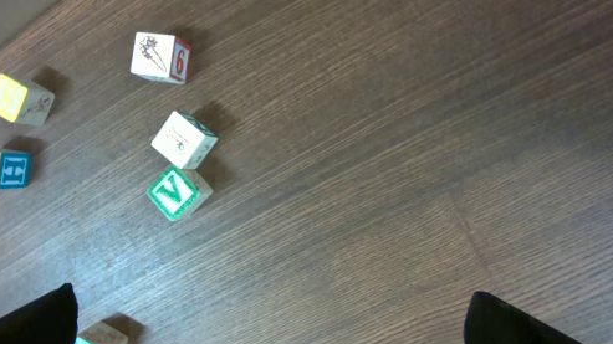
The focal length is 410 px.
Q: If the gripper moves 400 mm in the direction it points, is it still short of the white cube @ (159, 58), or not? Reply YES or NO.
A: NO
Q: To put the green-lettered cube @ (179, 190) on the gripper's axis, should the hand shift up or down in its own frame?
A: down
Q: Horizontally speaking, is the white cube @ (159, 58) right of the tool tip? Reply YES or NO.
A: NO
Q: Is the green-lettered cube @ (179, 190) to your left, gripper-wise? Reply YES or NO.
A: YES
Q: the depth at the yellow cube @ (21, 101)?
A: 304 mm
